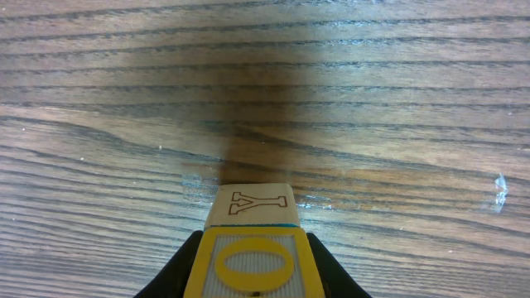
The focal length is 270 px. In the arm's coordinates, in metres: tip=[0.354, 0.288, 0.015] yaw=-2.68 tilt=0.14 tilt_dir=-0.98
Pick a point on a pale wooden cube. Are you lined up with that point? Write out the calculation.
Pale wooden cube: pixel (249, 204)
Where the gripper would land: (263, 214)
Offset right in the image: about -0.004 m
Offset up in the image: about 0.014 m
Image right, in the arm's axes = (cos(yaw), sin(yaw)) = (cos(-2.68), sin(-2.68)) = (-0.895, -0.445)
Image up, in the arm's axes = (-sin(yaw), cos(yaw)) = (0.445, -0.895)
Move = offset right * image right + offset up * image up = -0.004 * (-0.895, -0.445) + 0.014 * (0.445, -0.895) = (0.010, -0.011) m
New position = tip + move = (0.354, 0.288) + (0.010, -0.011) = (0.364, 0.277) m
Distance to move = sqrt(0.010^2 + (-0.011)^2) = 0.015 m
Lined up (within 0.02 m)? 0.015 < 0.02, so yes
